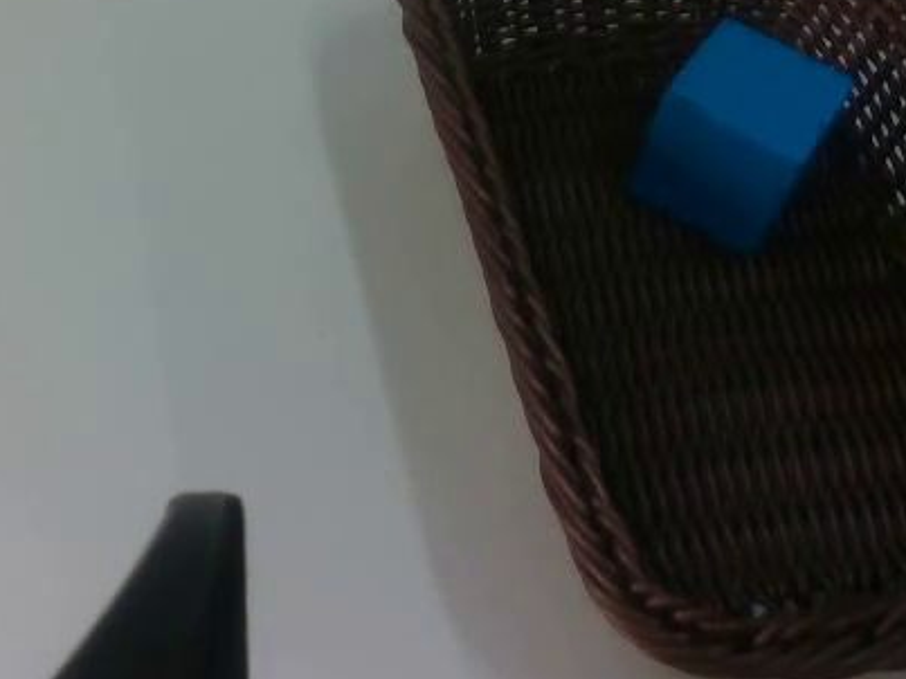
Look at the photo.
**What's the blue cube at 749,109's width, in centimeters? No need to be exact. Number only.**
5

